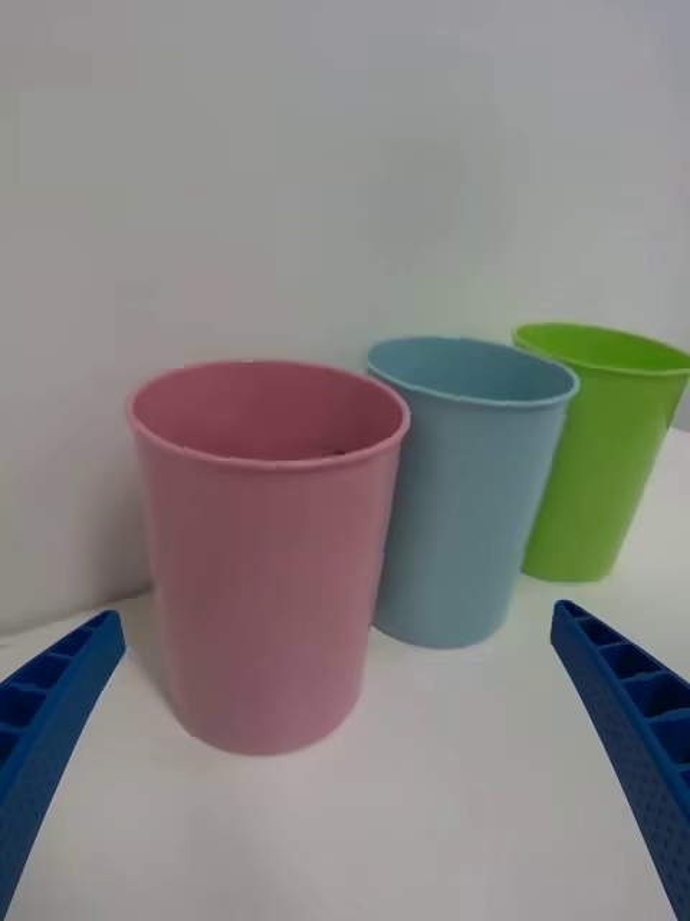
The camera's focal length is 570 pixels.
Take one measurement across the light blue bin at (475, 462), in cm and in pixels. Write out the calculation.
Actual span ≈ 26.2 cm
Opposite edges: (473, 340), (473, 642)
Span in pixels = 642 - 340 = 302 px
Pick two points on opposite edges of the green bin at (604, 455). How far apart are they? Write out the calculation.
Actual span ≈ 25.7 cm
Opposite edges: (601, 328), (601, 577)
Span in pixels = 577 - 328 = 249 px
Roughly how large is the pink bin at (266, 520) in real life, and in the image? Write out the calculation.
Actual span ≈ 26.3 cm
Opposite edges: (260, 362), (316, 739)
Span in pixels = √((316 - 260)² + (739 - 362)²) = 381 px
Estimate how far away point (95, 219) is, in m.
0.36
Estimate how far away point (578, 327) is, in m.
0.59
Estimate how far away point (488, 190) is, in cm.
50.8
